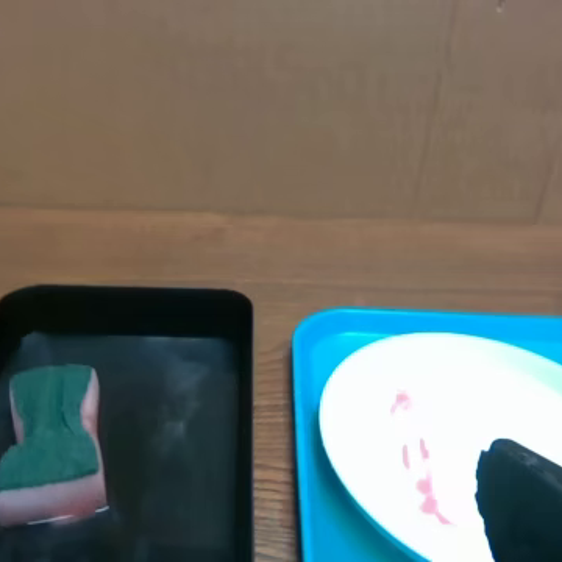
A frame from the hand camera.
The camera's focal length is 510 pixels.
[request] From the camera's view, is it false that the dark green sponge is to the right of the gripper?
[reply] yes
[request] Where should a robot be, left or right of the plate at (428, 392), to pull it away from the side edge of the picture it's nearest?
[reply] left
